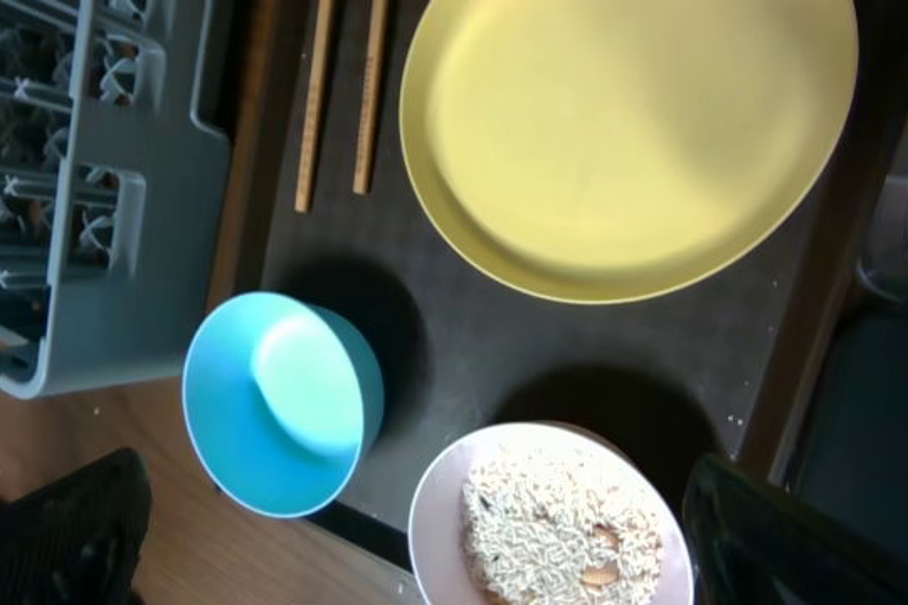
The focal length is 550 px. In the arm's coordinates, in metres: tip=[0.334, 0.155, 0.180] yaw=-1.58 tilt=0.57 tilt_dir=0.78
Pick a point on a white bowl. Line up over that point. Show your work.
White bowl: at (436, 523)
Going straight down, the gripper lands at: (572, 358)
Gap right in the image ≈ -0.062 m
Gap up in the image ≈ -0.086 m
Image right, in the arm's axes = (cos(yaw), sin(yaw)) = (cos(-1.58), sin(-1.58)) = (-0.009, -1.000)
Image up, in the arm's axes = (-sin(yaw), cos(yaw)) = (1.000, -0.009)
Move = gap right × image right + gap up × image up = -0.062 × (-0.009, -1.000) + (-0.086) × (1.000, -0.009) = (-0.085, 0.063) m
New position = tip + move = (0.334, 0.155) + (-0.085, 0.063) = (0.249, 0.218) m
Length of the move = √((-0.085)² + 0.063²) = 0.106 m
Lined up before moving (within 0.02 m)? 0.106 ≥ 0.02, so no
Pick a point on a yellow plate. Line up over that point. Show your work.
Yellow plate: at (622, 125)
Going straight down, the gripper lands at: (572, 358)
Gap right in the image ≈ 0.021 m
Gap up in the image ≈ 0.110 m
Image right, in the arm's axes = (cos(yaw), sin(yaw)) = (cos(-1.58), sin(-1.58)) = (-0.009, -1.000)
Image up, in the arm's axes = (-sin(yaw), cos(yaw)) = (1.000, -0.009)
Move = gap right × image right + gap up × image up = 0.021 × (-0.009, -1.000) + 0.110 × (1.000, -0.009) = (0.110, -0.022) m
New position = tip + move = (0.334, 0.155) + (0.110, -0.022) = (0.444, 0.133) m
Length of the move = √(0.110² + (-0.022)²) = 0.112 m
Lined up before moving (within 0.02 m)? 0.112 ≥ 0.02, so no
